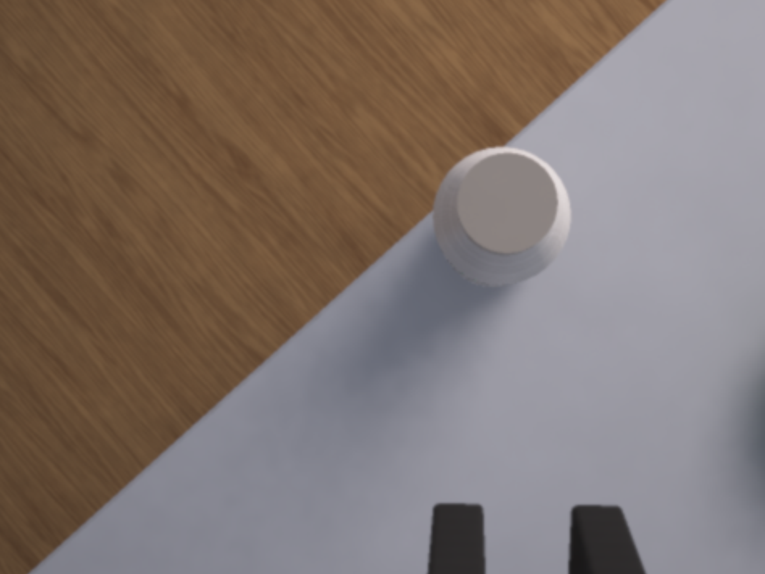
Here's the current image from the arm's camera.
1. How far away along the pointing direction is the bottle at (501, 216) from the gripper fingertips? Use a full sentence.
The along-axis distance from the fingertips to the bottle at (501, 216) works out to 9.7cm.
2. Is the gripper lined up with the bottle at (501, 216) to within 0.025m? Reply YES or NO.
NO
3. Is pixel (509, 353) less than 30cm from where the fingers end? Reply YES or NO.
YES
